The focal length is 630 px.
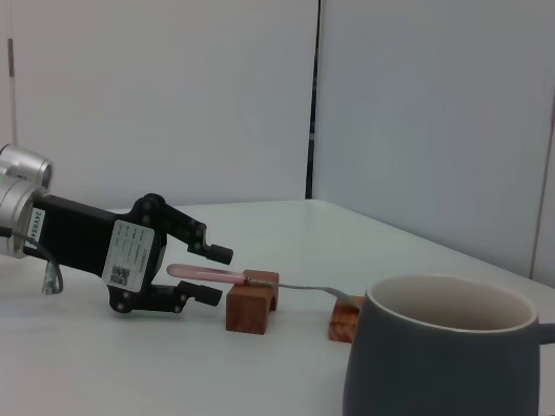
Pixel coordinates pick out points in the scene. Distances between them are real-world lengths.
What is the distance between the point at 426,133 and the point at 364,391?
500mm

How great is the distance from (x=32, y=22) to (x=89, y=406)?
1.772 feet

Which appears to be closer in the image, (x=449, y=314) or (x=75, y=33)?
(x=449, y=314)

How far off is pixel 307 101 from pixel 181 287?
49.6 cm

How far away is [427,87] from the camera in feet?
2.417

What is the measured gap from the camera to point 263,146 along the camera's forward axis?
90.1 centimetres

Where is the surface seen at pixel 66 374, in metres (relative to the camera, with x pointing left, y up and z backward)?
(0.128, -0.101, -0.389)

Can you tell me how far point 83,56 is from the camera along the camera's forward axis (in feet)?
2.552

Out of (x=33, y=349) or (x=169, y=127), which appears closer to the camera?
(x=33, y=349)

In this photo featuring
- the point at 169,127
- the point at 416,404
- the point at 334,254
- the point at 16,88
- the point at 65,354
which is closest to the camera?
the point at 416,404

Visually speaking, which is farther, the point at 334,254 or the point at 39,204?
the point at 334,254

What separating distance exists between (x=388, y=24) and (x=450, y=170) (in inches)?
7.96

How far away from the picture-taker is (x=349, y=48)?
0.854 metres

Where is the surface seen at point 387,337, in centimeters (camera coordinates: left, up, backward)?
(-4.9, -5.8, -28.2)

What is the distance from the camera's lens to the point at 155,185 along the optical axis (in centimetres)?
85.2

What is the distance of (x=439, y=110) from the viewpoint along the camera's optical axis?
2.374 feet

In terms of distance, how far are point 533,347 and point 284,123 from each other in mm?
658

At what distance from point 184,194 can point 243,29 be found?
234 millimetres

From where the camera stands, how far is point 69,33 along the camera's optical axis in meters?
0.766

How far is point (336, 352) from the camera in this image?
1.441 ft

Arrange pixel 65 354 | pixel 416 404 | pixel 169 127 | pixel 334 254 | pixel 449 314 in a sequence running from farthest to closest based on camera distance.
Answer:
pixel 169 127 → pixel 334 254 → pixel 65 354 → pixel 449 314 → pixel 416 404

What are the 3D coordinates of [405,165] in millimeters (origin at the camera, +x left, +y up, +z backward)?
(-157, 52, -781)

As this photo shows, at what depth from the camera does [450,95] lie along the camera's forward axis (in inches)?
27.84
